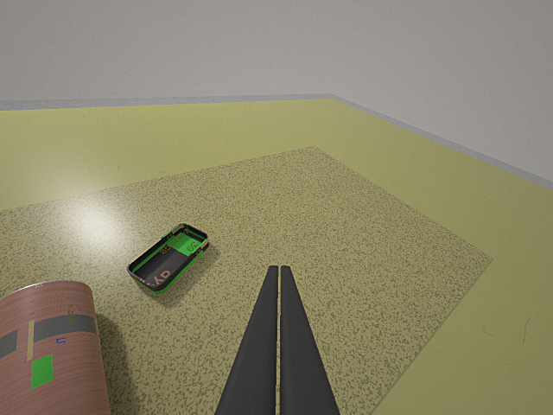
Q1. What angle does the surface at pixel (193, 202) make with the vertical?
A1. 90°

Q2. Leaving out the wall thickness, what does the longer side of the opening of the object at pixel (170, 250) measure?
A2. 3 in

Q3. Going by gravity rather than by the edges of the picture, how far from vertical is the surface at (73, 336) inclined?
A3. 38°

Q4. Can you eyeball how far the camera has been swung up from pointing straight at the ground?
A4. 49°

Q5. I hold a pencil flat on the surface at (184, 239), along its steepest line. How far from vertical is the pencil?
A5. 90°

